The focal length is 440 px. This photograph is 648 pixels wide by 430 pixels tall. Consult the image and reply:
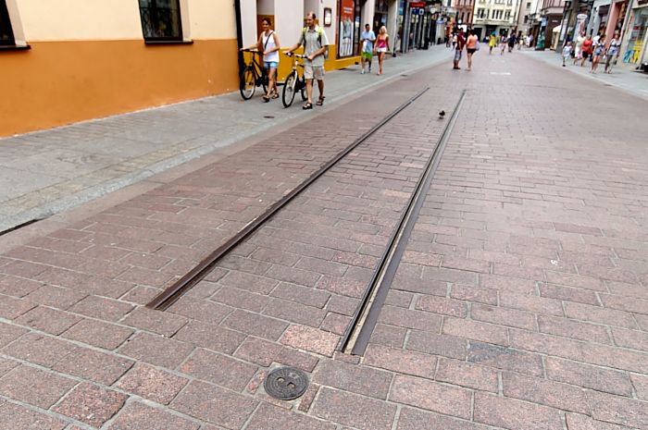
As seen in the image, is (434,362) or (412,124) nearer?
(434,362)

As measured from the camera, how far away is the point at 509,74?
20.9m

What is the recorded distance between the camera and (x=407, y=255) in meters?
3.78

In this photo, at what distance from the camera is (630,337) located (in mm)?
2744

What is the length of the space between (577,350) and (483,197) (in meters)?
2.76

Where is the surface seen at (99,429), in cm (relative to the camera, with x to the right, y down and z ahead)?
(-106, 101, 208)

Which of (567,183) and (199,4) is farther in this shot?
(199,4)

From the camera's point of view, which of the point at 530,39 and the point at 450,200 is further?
the point at 530,39

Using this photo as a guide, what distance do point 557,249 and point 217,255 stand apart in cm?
296

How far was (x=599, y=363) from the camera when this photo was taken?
2.53 meters

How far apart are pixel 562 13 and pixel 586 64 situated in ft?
101

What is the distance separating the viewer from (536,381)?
2.41m

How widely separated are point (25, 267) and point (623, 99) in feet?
52.2

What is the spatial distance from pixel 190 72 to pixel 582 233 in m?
9.35

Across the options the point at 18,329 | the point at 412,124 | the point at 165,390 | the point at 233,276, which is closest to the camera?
the point at 165,390

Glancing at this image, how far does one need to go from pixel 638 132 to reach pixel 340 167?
662 centimetres

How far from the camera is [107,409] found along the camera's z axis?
2.19 m

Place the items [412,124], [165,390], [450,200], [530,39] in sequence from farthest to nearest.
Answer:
[530,39], [412,124], [450,200], [165,390]

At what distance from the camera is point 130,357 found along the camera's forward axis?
8.34 feet

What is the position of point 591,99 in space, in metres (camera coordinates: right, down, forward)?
(8.07, -3.50, 13.30)

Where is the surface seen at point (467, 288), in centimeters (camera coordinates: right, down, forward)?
(106, 55, 328)

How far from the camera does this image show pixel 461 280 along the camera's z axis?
3385 millimetres

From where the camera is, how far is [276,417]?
218 centimetres
